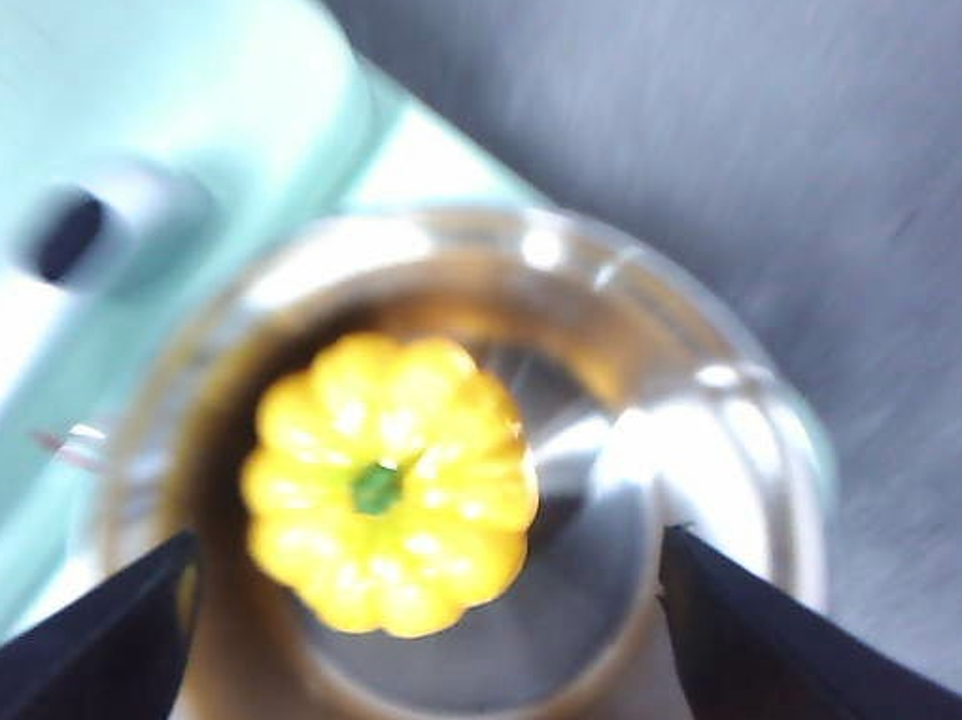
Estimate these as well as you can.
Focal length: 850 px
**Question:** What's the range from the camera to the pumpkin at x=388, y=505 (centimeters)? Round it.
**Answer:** 21cm.

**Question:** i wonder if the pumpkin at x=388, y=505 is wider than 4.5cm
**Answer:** Yep.

